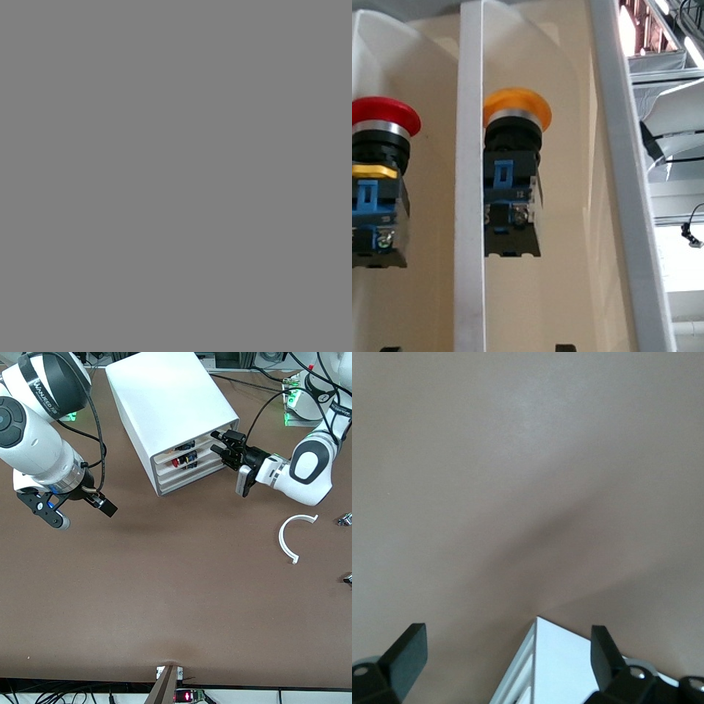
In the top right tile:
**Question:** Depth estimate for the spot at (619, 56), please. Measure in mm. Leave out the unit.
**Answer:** 188

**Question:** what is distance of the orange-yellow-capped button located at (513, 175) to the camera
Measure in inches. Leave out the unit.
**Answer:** 7.2

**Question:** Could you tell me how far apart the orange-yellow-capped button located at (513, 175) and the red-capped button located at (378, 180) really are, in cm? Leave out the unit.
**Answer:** 5.9

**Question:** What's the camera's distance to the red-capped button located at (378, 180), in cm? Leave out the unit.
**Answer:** 18.1

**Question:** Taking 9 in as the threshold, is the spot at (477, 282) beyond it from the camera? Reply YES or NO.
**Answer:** NO.

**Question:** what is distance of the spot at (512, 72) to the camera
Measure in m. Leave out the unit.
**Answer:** 0.235

